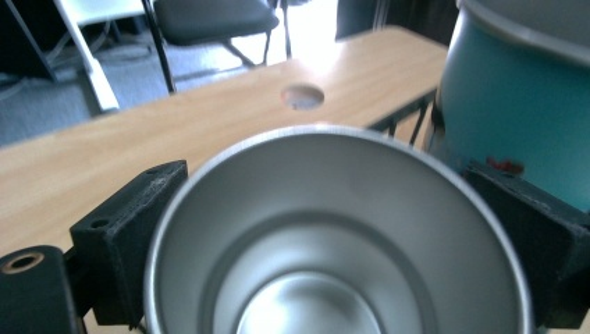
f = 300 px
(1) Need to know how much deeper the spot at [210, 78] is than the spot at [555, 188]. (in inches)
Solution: 51.4 inches.
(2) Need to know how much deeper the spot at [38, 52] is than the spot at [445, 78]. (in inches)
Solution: 40.3 inches.
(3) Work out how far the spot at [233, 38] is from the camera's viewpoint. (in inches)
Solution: 35.9 inches.
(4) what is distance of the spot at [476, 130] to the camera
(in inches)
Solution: 4.0 inches.
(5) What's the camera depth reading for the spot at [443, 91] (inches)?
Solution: 4.4 inches.
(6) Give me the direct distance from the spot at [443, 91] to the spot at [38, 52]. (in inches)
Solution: 59.2 inches.
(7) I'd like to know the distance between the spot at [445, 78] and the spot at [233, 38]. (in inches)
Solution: 35.8 inches.
